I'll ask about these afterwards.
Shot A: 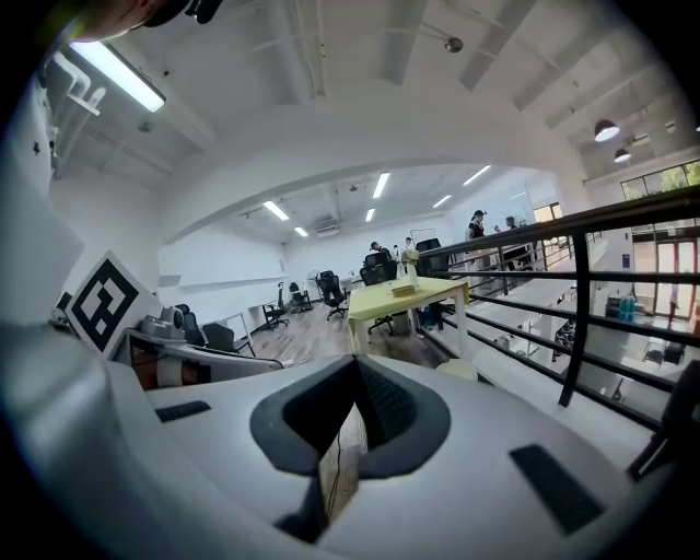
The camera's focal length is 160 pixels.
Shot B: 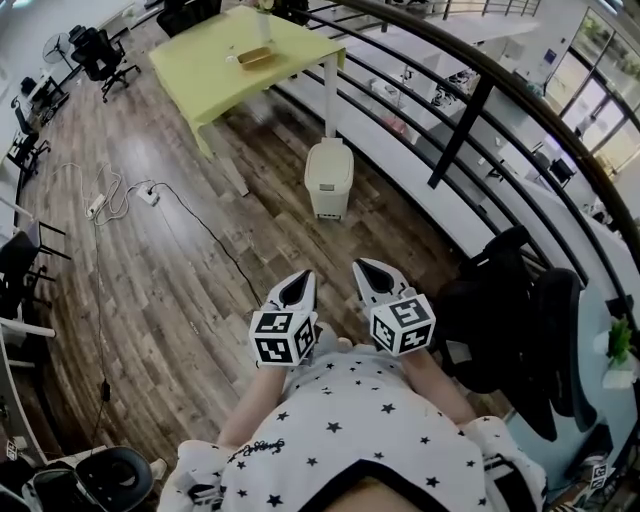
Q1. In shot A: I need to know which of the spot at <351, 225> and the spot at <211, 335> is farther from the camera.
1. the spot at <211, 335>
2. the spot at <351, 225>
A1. 2. the spot at <351, 225>

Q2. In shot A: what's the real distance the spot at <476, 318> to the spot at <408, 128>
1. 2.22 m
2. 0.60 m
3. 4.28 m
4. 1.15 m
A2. 1. 2.22 m

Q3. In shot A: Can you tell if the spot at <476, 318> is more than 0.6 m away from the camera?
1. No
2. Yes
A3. 2. Yes

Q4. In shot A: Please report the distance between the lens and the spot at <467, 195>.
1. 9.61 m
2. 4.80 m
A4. 2. 4.80 m

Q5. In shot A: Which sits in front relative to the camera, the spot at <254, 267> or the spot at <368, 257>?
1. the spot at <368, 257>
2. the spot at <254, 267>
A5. 1. the spot at <368, 257>

